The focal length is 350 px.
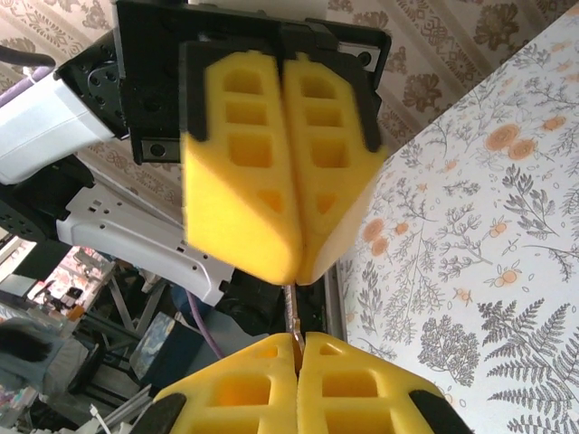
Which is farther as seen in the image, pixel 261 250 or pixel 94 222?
pixel 94 222

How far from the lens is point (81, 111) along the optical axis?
23.9cm

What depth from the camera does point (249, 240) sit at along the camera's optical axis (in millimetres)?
83

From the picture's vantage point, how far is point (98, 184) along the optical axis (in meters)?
0.411

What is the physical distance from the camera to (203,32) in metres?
0.112

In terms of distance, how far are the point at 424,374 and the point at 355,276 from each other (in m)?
0.182

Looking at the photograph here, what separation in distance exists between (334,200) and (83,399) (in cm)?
279.0

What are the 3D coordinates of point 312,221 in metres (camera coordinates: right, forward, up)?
(0.005, 0.079, -0.001)

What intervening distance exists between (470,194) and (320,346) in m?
0.391

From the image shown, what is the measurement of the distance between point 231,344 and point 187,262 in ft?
0.983

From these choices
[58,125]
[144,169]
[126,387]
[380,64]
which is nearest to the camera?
[380,64]

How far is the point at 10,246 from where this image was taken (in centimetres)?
320.6

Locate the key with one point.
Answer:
[293,312]

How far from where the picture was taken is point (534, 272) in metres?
0.303

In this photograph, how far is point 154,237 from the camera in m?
0.403

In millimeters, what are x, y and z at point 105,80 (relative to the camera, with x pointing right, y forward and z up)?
(-111, 208, 81)

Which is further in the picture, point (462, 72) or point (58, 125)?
point (462, 72)

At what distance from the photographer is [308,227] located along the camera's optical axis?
7.8 cm
